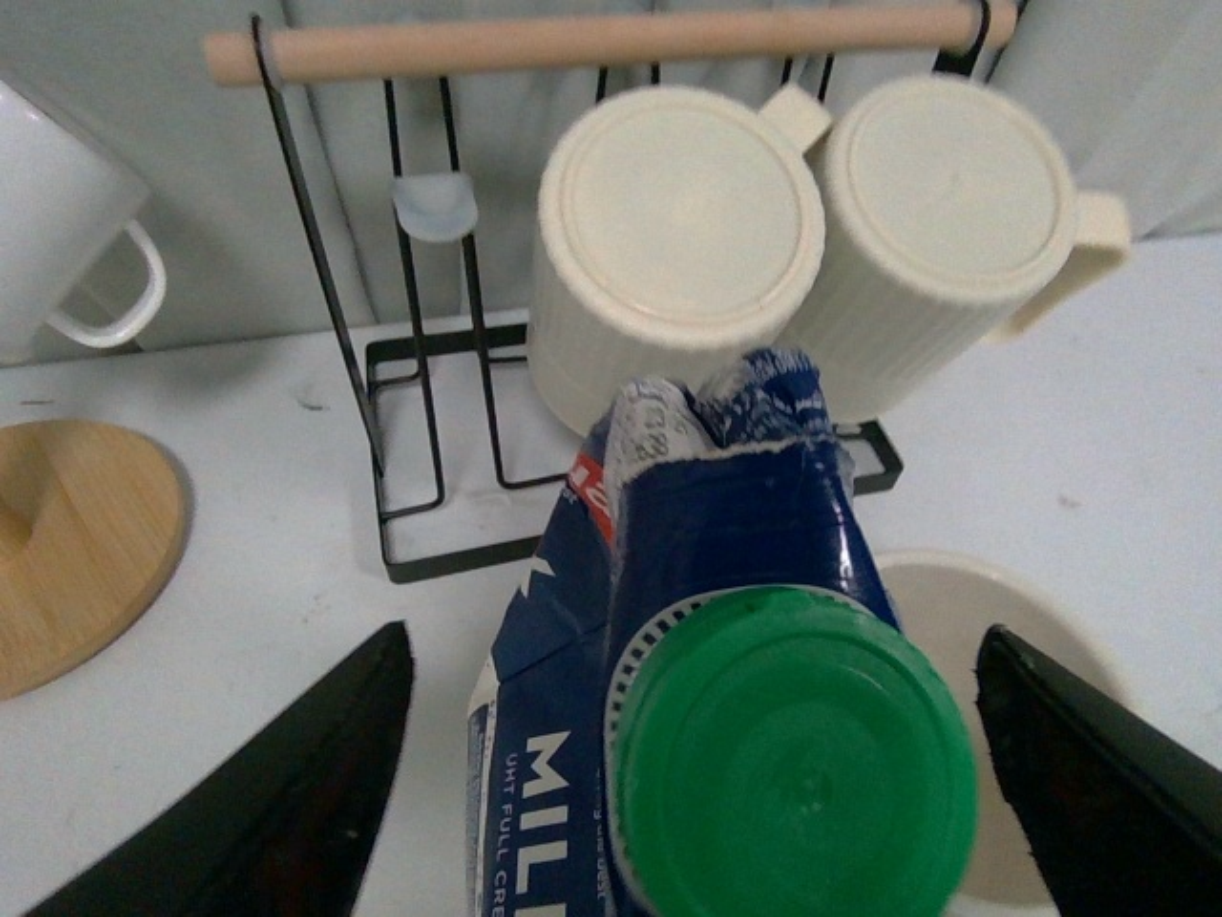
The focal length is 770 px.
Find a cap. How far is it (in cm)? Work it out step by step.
Location: (791, 774)
Edges: (610, 751), (970, 751)
Apparent size = 970 - 610 = 360 px
True size ≈ 3.0 cm
Depth = focal length · true size / apparent size = 770 · 3.0 / 360 = 6.4 cm
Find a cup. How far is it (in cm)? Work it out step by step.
Location: (965, 230)
Edges: (847, 115), (995, 335)
Apparent size = √((995 - 847)² + (335 - 115)²) = 265 px
True size ≈ 7.8 cm
Depth = focal length · true size / apparent size = 770 · 7.8 / 265 = 22.7 cm
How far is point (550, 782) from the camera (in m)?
0.14
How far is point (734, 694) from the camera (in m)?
0.06
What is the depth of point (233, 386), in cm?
35.9
